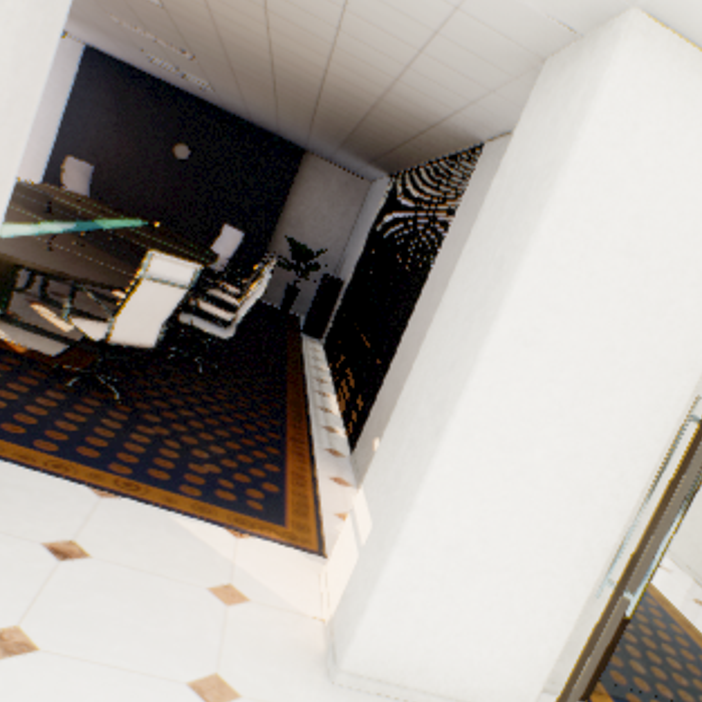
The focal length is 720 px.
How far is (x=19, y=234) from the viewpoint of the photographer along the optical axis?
6383mm

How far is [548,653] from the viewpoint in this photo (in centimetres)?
317

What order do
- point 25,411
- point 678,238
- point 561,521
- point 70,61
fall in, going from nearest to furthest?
point 678,238, point 561,521, point 25,411, point 70,61

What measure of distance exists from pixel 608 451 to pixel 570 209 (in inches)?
41.4

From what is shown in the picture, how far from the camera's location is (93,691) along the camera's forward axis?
8.45 ft

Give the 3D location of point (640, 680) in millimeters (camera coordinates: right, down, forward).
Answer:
(1854, 2118, 4174)

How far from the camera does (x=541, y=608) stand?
3.12 m

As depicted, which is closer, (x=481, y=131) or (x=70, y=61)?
(x=481, y=131)

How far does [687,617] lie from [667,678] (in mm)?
1659

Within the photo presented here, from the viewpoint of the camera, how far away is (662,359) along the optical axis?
295 cm

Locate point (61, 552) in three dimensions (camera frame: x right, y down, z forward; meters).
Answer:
(-1.27, 0.93, 3.39)

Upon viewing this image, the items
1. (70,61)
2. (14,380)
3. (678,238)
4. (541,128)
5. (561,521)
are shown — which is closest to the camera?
(678,238)

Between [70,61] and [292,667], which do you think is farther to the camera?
[70,61]

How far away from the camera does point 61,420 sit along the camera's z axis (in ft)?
16.1

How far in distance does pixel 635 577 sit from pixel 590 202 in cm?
172

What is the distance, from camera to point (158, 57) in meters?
11.1

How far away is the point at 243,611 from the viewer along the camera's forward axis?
3.42 meters

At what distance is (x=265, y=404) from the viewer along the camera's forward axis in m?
7.24

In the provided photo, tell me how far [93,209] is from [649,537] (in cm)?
946

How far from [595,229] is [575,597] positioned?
1.66 metres

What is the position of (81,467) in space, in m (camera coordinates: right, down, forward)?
(-1.49, 0.70, 4.33)

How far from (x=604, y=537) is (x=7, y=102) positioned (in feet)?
10.1

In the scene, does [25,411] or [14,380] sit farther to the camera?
[14,380]
